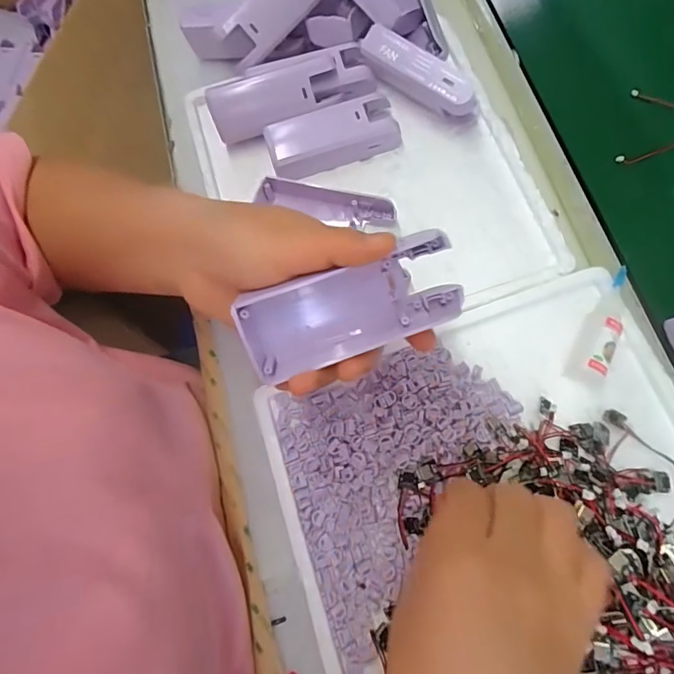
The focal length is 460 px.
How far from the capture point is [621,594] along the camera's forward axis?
238 millimetres

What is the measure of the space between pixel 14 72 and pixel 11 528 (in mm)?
667

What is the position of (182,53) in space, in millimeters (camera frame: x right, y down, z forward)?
(-151, -282, 446)

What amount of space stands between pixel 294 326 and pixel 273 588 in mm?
194

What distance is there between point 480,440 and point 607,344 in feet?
0.349

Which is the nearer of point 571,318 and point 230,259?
point 230,259

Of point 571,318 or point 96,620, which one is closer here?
point 96,620

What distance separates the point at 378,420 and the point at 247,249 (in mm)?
158

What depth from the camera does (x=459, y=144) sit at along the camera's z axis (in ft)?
1.236

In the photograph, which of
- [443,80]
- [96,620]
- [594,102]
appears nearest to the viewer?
[96,620]

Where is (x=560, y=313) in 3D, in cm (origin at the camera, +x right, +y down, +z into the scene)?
(16.5, -1.8, 32.8)

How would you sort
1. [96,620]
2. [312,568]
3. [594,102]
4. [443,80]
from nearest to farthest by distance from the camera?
1. [96,620]
2. [312,568]
3. [443,80]
4. [594,102]

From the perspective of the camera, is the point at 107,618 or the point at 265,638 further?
the point at 265,638

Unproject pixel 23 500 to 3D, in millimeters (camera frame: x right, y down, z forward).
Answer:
(-130, 67, 207)

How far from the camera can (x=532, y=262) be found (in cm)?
33.8

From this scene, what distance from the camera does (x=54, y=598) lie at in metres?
0.204

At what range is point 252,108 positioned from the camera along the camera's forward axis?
0.384 meters

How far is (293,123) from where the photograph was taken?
37.7 centimetres

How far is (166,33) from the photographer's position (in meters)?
0.458

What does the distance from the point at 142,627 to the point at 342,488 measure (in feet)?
0.434

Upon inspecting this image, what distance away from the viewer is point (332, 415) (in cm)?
32.8

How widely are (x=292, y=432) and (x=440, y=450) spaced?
10.2 centimetres

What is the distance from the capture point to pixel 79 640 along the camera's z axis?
8.01 inches
